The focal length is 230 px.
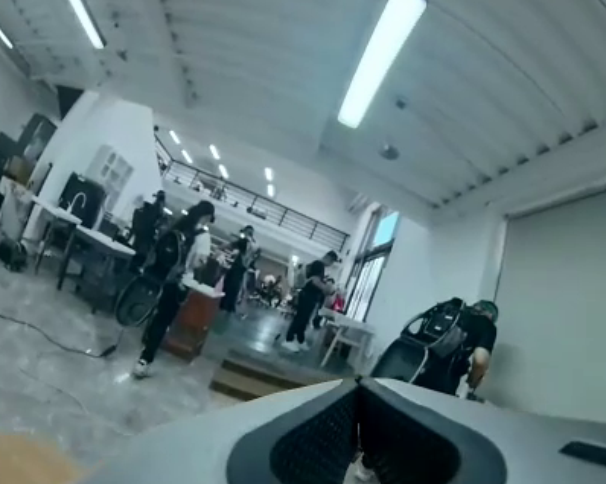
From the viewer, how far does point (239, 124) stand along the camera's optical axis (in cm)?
289.1

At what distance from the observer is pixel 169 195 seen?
521.5 centimetres

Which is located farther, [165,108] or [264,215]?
[264,215]

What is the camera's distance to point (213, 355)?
243.8 centimetres

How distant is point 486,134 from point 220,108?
307.9 centimetres

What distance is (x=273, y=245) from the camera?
5.122 m

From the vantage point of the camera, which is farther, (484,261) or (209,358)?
(209,358)

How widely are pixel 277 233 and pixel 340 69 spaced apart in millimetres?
3721

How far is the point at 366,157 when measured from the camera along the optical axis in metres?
2.683

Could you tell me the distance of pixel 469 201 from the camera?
2.211m

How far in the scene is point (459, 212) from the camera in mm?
2390

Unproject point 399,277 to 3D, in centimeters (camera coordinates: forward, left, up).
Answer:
(328.9, -147.2, -54.2)

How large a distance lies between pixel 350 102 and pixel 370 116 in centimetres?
54.8

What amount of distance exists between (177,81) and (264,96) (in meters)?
1.133

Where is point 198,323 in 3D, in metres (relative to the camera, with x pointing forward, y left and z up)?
(2.228, 1.080, -0.798)

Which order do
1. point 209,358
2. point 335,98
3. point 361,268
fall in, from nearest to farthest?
point 335,98 → point 209,358 → point 361,268

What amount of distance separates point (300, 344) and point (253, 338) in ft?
2.273

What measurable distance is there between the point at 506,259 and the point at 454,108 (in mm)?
1507

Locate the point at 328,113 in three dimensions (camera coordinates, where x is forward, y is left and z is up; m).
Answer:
(2.176, -0.211, 1.292)

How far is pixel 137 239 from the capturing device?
10.320ft

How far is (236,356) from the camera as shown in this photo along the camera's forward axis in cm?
228.3

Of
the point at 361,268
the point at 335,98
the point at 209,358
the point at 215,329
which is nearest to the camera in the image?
the point at 335,98

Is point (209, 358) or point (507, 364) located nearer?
point (507, 364)
